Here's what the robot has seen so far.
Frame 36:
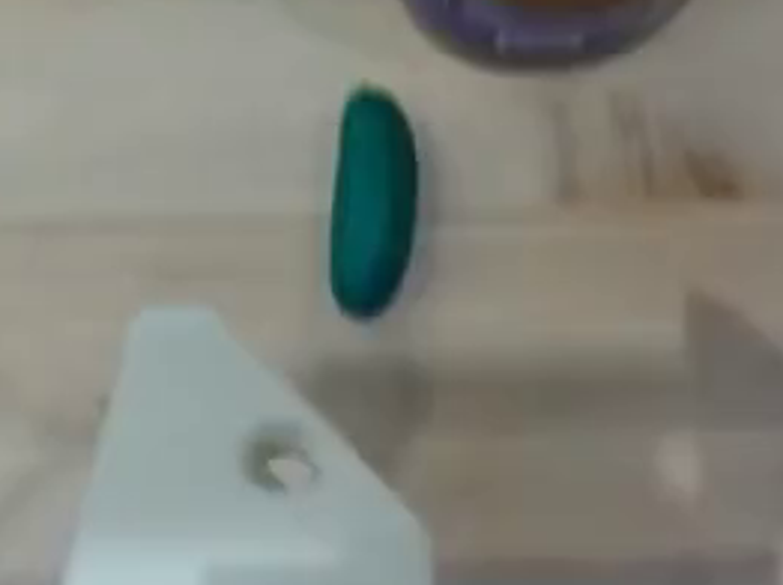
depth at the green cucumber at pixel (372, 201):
40.7 cm.
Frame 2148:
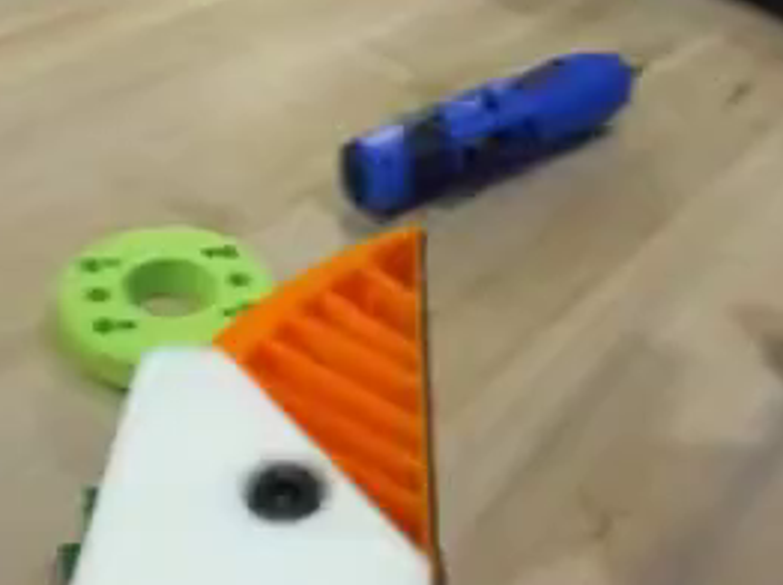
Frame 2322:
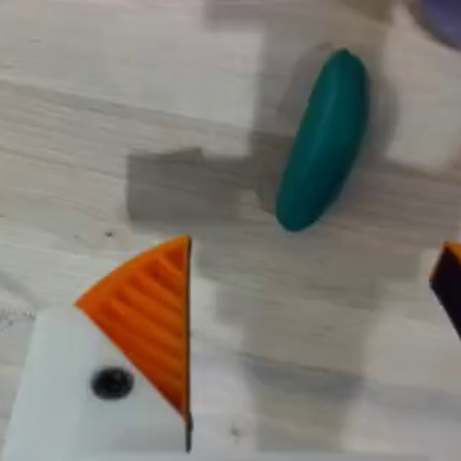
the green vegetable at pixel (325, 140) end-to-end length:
9.1 cm.
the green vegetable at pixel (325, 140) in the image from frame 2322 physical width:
3.3 cm.
